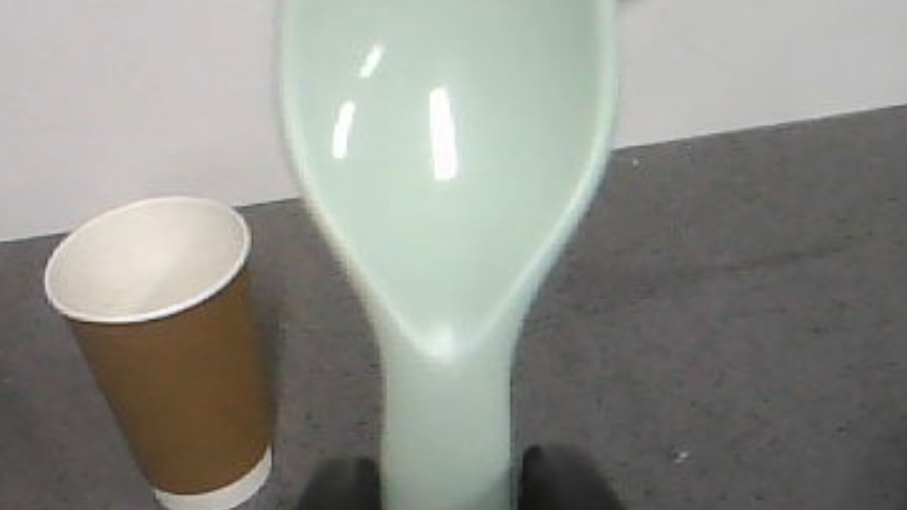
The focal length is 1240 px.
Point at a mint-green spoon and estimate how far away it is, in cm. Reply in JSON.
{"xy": [448, 129], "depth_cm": 12.8}
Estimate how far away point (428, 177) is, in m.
0.125
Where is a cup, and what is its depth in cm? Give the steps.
Location: (172, 358)
Opposite edges: (91, 369), (267, 344)
Apparent size = sqrt((267 - 91)**2 + (369 - 344)**2) = 178 px
True size ~ 7.8 cm
Depth = focal length * true size / apparent size = 1240 * 7.8 / 178 = 54.3 cm
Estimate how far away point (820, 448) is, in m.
0.570
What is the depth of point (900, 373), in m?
0.605
